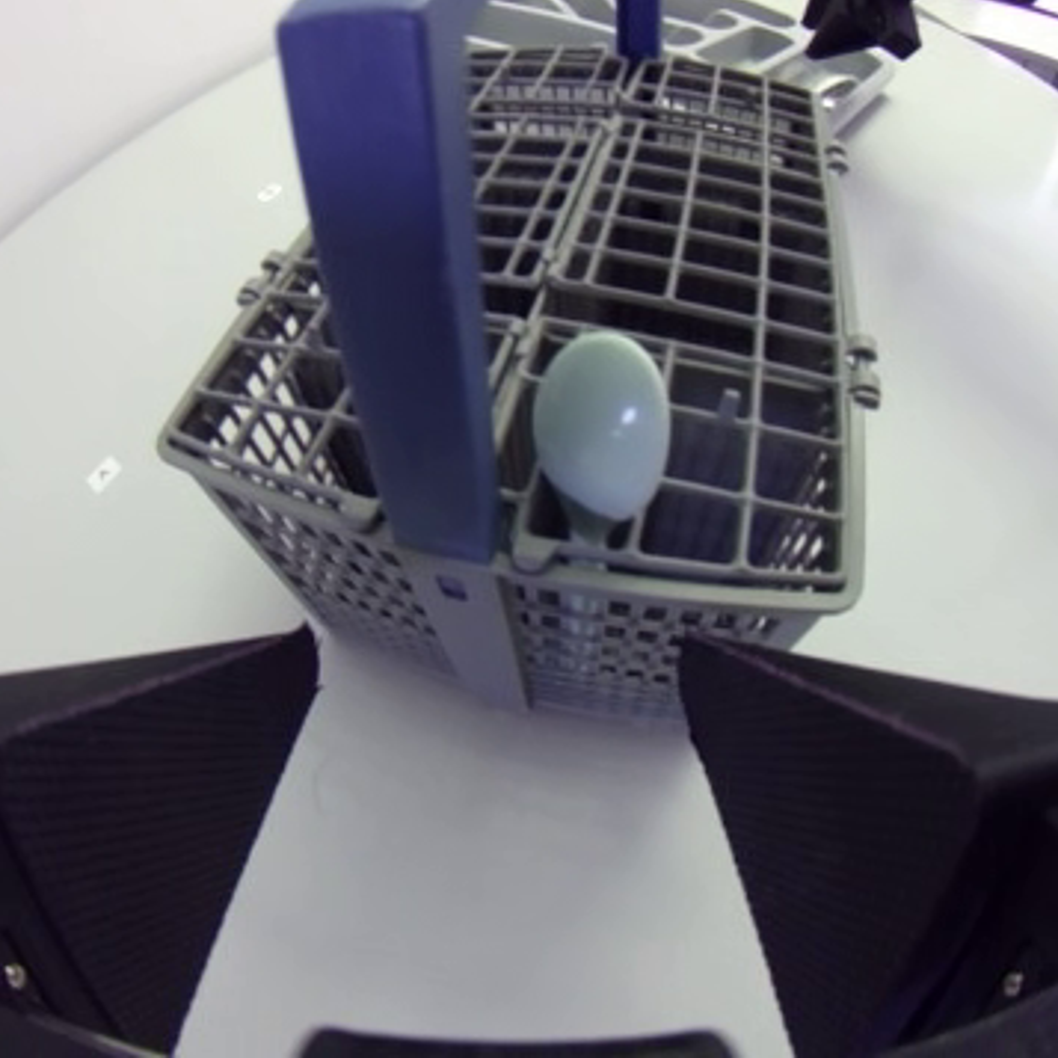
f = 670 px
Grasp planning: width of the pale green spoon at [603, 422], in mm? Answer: About 22mm
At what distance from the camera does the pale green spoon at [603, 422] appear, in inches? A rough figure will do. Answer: About 4in
